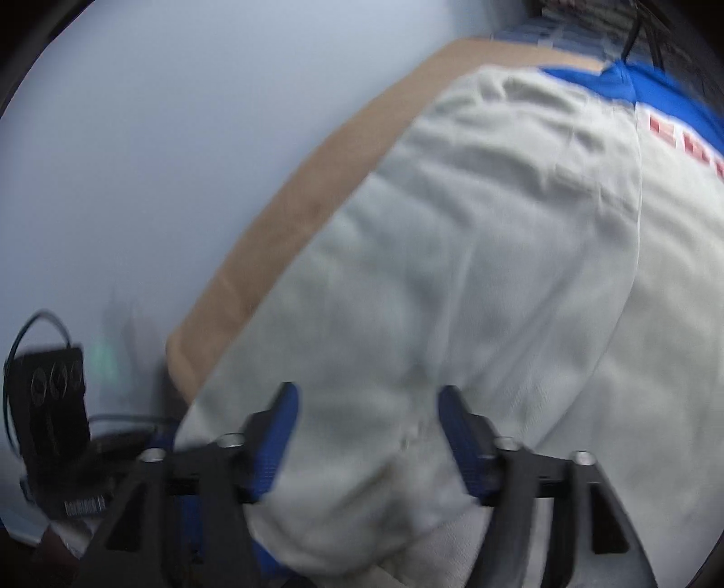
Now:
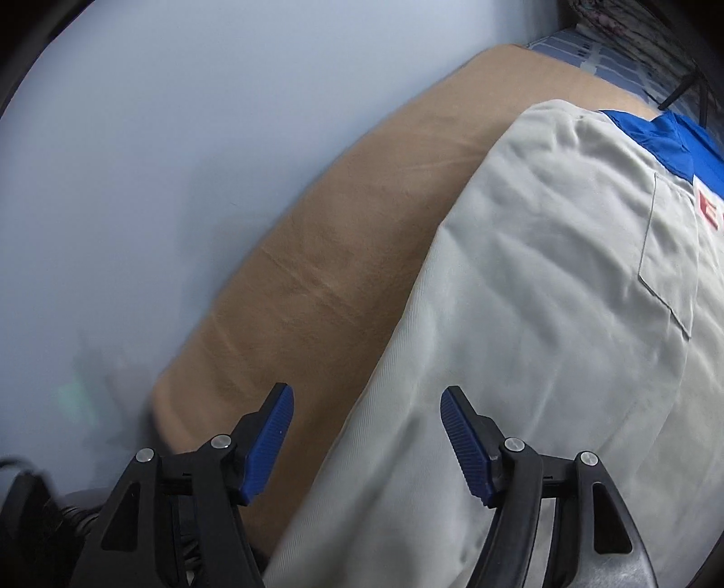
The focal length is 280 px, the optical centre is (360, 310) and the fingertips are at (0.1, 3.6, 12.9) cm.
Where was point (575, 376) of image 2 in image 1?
[498, 251]
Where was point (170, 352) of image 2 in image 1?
[185, 311]
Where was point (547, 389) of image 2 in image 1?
[466, 259]
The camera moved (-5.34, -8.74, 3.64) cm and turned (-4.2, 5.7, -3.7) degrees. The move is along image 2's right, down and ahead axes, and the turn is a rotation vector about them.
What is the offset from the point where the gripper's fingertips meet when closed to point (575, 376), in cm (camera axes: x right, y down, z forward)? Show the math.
Same point in image 1: (498, 251)
Lens distortion: too large to triangulate
Depth by eye ≈ 13.8 cm
Right of the camera ≈ 13.9 cm
Down from the camera ≈ 4.3 cm
From the fingertips = (right, down, depth) − fingertips = (13.9, 4.3, 13.8) − (0.1, 3.6, 12.9) = (13.8, 0.7, 0.9) cm
Between the fingers? no
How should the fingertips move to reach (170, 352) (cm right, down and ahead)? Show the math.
Same point in image 1: (185, 311)
Lens distortion: too large to triangulate
Depth by eye ≈ 26.8 cm
Right of the camera ≈ -22.1 cm
Down from the camera ≈ 4.9 cm
From the fingertips = (right, down, depth) − fingertips = (-22.1, 4.9, 26.8) − (0.1, 3.6, 12.9) = (-22.2, 1.3, 13.9) cm
Between the fingers? no
